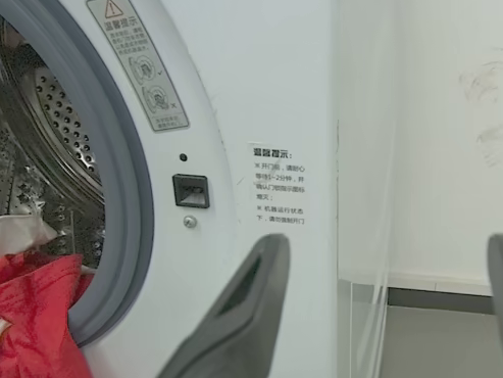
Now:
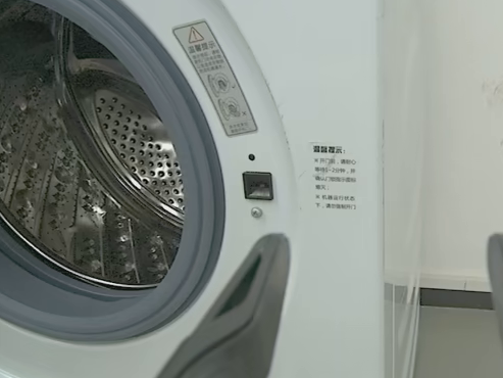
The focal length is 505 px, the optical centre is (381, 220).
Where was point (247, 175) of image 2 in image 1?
[178, 178]
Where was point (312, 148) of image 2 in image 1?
[252, 151]
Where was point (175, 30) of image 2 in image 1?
[89, 1]
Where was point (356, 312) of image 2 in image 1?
[305, 338]
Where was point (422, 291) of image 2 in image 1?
[391, 291]
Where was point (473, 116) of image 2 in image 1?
[449, 110]
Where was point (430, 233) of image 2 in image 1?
[400, 231]
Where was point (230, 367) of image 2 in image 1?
on the gripper
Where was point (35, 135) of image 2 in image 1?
out of view
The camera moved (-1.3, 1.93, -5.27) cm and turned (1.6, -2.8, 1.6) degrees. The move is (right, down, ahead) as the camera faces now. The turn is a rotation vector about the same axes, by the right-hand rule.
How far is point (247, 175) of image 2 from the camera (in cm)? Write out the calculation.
In image 1: (178, 178)
Lens distortion: small
With the camera's turn undone = (178, 178) rotated by (-1.6, 2.8, -1.6) degrees = (206, 198)
Disparity in x = 206 - 247 = -41 px
Pixels from centre = 206 - 381 = -175 px
Depth = (focal length × move right - pixels from centre × move ahead) / disparity = (505 × (-1.3) - (-175) × (-5.27)) / (-41) = (-656.5 - 922.25) / (-41) = -1578.75 / (-41) = 38.5 cm
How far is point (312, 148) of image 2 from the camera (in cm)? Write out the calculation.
In image 1: (252, 151)
Lens distortion: small
With the camera's turn undone = (252, 151) rotated by (-1.6, 2.8, -1.6) degrees = (277, 169)
Disparity in x = 277 - 312 = -35 px
Pixels from centre = 277 - 381 = -104 px
Depth = (focal length × move right - pixels from centre × move ahead) / disparity = (505 × (-1.3) - (-104) × (-5.27)) / (-35) = (-656.5 - 548.08) / (-35) = -1204.58 / (-35) = 34.4 cm
